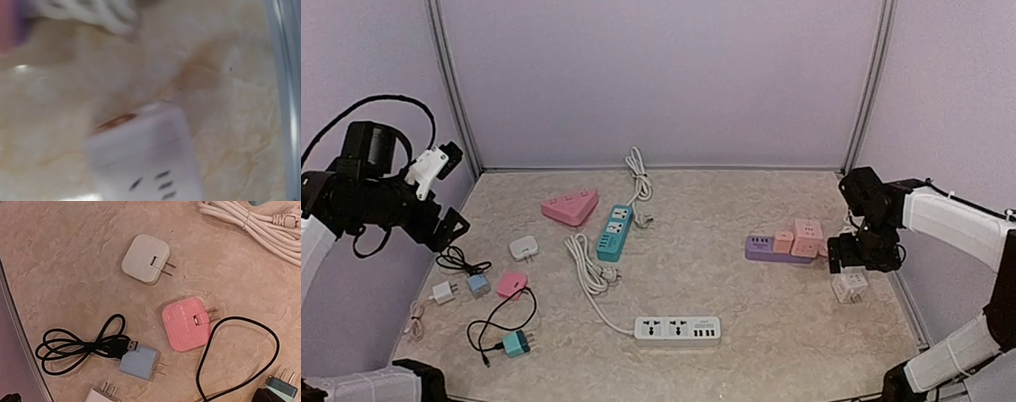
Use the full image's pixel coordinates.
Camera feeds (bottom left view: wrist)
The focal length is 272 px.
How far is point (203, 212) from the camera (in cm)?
36.6
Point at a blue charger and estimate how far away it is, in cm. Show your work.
Location: (139, 362)
Endpoints: (123, 355), (154, 366)
Apparent size = √((154 − 123)² + (366 − 355)²) = 33 px
Physical size ≈ 4.3 cm
Depth = focal length × physical size / apparent size = 272 × 4.3 / 33 = 35.4 cm
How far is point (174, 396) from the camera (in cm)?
33.5
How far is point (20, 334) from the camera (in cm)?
44.9
